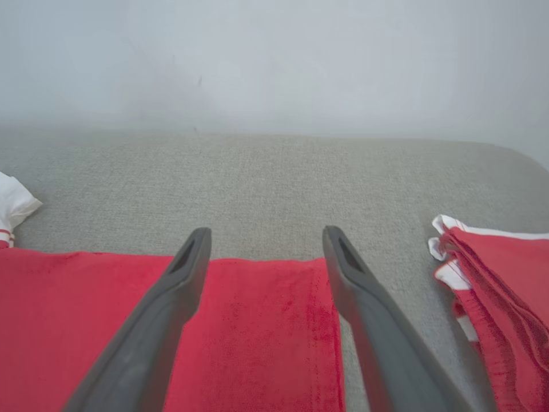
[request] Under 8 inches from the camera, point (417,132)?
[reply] no
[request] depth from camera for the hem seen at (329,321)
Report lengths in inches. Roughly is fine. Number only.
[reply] 7
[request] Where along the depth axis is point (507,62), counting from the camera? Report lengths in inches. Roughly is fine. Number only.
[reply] 16
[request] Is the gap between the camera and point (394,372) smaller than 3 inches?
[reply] yes
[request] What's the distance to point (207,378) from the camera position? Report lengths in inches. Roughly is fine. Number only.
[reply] 7
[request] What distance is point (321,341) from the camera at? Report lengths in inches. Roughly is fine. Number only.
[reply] 7
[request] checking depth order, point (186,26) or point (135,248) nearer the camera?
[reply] point (135,248)
